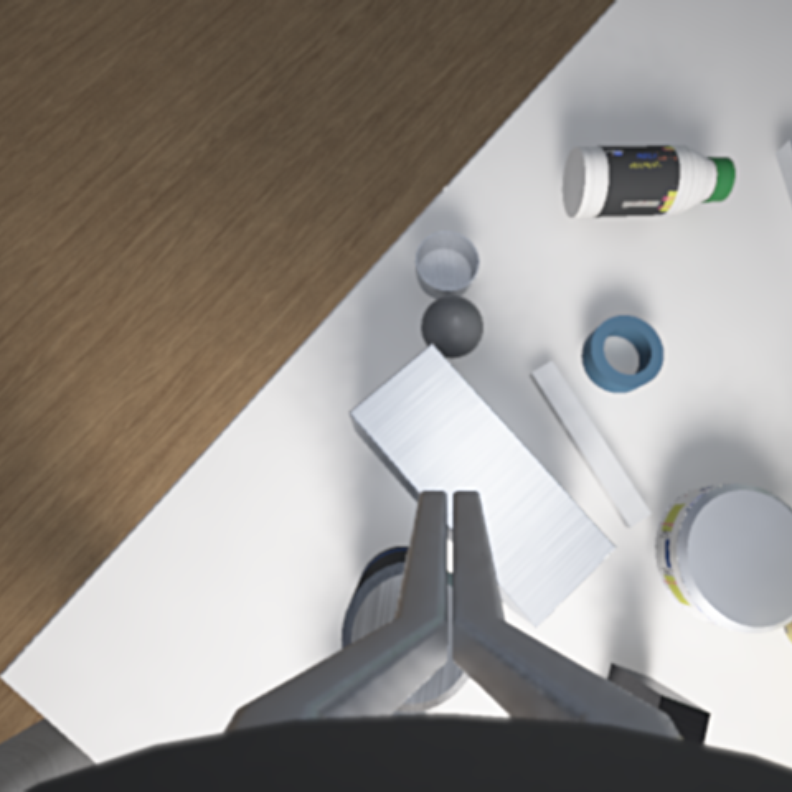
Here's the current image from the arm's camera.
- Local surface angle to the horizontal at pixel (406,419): 0 deg
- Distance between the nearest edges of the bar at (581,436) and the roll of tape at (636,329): 0.7 inches
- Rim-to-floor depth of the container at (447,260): 0.8 inches
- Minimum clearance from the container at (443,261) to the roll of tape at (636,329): 3.4 inches
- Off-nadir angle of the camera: 12 deg
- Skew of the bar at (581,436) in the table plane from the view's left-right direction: 60 deg
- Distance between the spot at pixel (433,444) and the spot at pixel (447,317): 3.3 inches
